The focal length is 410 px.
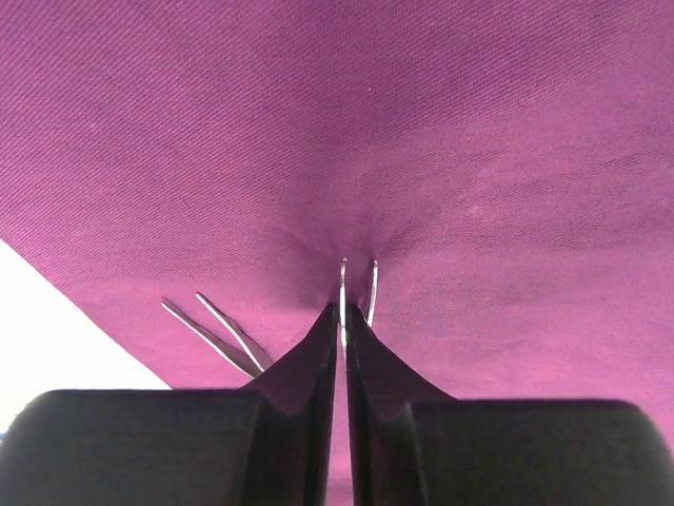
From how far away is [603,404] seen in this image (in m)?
0.033

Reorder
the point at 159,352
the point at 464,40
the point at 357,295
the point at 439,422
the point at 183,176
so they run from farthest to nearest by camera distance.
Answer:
the point at 159,352
the point at 357,295
the point at 183,176
the point at 464,40
the point at 439,422

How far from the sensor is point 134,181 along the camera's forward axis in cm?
10.4

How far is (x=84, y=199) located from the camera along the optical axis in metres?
0.109

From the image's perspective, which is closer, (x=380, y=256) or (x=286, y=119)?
(x=286, y=119)

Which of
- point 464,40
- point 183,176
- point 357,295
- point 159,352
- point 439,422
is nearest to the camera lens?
point 439,422

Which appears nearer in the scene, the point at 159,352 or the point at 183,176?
the point at 183,176

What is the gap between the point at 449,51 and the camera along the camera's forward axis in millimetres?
76

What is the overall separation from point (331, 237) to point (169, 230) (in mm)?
46

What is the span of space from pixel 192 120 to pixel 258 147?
15 millimetres

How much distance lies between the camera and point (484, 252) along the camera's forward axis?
0.385 ft

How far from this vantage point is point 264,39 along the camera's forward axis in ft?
0.250

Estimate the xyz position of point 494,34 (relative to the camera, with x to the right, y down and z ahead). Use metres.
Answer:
(0.027, -0.040, 0.074)

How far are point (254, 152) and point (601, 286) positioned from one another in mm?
111

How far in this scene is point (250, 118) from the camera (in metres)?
0.089

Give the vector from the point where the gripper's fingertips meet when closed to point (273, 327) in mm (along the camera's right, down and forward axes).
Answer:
(-26, 6, 6)

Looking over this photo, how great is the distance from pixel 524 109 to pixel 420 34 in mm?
27

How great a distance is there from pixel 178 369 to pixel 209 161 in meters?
0.123

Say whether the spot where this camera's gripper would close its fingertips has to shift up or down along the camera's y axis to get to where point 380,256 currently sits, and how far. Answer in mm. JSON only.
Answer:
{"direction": "up", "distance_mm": 20}

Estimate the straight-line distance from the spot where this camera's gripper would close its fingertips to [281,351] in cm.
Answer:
3.7

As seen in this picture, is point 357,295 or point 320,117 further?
point 357,295

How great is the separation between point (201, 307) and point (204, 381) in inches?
2.58

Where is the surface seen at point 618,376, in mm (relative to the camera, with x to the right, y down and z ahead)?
(117, 51, 173)

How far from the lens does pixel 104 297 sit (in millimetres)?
144

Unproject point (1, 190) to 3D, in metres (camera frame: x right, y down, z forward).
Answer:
(-0.091, -0.017, 0.108)

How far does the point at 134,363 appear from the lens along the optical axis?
18.6cm

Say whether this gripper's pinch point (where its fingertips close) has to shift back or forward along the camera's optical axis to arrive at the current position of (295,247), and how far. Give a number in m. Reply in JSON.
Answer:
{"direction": "back", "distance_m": 0.030}
